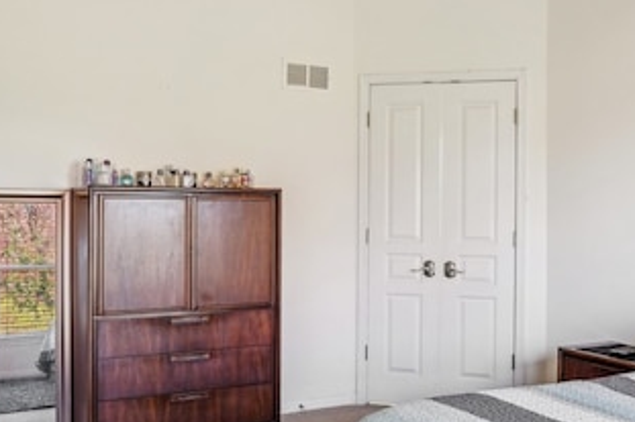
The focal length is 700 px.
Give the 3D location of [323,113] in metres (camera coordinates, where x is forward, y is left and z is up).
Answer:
(4.50, -0.04, 0.63)

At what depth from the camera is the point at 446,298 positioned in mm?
4312

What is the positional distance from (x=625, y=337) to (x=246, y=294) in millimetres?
1998

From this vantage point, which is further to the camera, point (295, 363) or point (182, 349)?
point (295, 363)

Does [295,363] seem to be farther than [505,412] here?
Yes

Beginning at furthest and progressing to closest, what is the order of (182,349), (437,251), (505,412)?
(437,251) → (182,349) → (505,412)

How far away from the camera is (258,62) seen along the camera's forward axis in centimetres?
433

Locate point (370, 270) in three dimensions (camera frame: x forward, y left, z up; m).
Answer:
(4.51, -0.35, -0.38)

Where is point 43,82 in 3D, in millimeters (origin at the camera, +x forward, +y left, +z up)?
(3781, 1450, 683)

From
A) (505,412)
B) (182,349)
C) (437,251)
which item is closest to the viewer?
(505,412)

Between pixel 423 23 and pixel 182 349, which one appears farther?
pixel 423 23

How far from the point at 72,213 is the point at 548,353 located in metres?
2.76

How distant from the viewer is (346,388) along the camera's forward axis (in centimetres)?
454

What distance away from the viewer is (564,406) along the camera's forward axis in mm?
2149

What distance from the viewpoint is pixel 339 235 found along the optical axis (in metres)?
4.52

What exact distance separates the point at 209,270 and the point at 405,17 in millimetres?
2029

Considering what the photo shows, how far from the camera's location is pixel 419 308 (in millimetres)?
4382

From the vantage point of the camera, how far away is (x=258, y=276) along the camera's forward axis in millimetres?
3831

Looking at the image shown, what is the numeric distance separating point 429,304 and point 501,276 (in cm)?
49

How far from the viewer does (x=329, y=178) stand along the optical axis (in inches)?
177

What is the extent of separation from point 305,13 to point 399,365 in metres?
2.32

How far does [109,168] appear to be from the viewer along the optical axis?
370cm

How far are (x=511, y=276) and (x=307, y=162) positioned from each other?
1432mm
